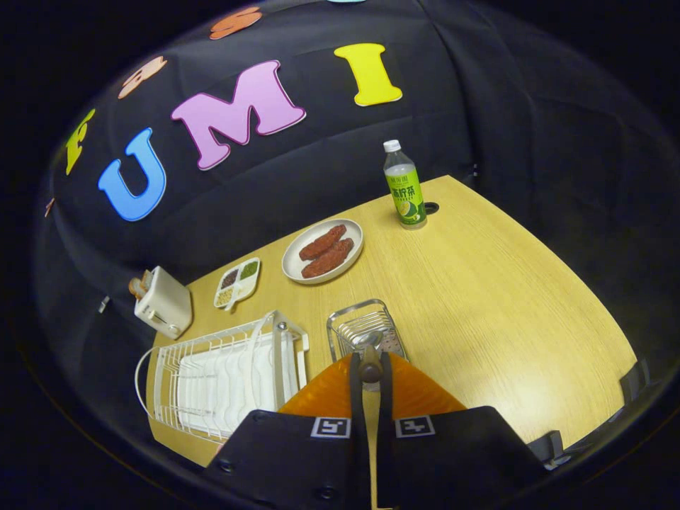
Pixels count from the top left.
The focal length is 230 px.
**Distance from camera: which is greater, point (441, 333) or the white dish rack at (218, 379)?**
The white dish rack at (218, 379).

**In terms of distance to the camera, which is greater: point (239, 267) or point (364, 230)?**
Point (239, 267).

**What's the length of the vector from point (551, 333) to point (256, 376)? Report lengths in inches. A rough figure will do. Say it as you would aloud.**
Eighteen inches.

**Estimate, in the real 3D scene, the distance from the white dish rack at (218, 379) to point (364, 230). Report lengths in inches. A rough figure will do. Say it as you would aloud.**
Nineteen inches.

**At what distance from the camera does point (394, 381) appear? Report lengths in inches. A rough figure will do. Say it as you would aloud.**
Four inches.

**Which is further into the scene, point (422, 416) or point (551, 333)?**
Point (551, 333).

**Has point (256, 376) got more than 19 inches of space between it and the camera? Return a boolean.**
False

